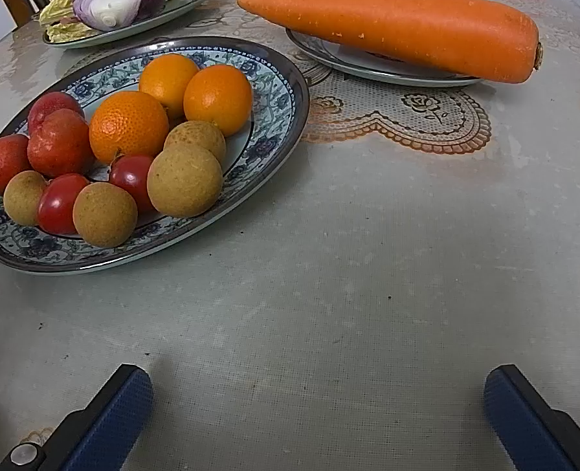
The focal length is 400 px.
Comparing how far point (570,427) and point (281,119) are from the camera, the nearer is point (570,427).
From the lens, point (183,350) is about 122 millimeters away.
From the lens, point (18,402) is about 109 millimeters away.
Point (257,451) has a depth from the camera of 100 millimeters.
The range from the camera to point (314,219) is 153 millimeters.
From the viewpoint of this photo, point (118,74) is 224 millimeters away.
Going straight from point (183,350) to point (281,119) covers 106 millimeters.
